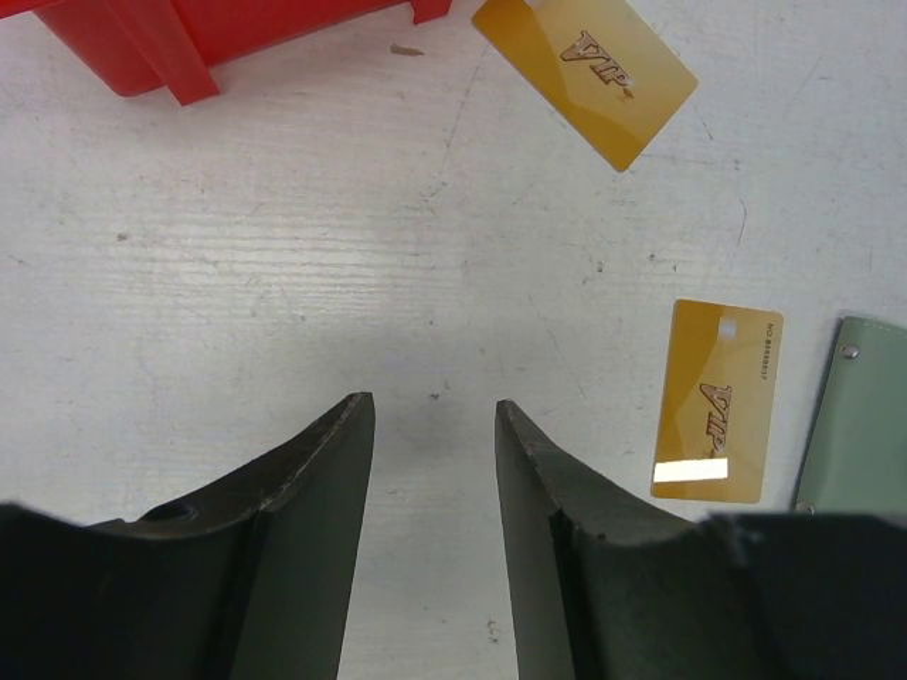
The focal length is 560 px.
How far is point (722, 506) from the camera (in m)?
0.242
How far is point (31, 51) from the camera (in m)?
0.187
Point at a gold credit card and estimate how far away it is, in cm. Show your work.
Location: (726, 347)
Edge pixels: (705, 499), (729, 307)
Apparent span = sqrt((729 - 705)^2 + (499 - 307)^2) = 193 px
True span: about 8.4 cm
Distance from the camera = focal length * true span / apparent span = 560 * 8.4 / 193 = 24.4 cm
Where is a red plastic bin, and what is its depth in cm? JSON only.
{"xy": [143, 46], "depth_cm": 15.0}
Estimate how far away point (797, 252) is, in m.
0.244
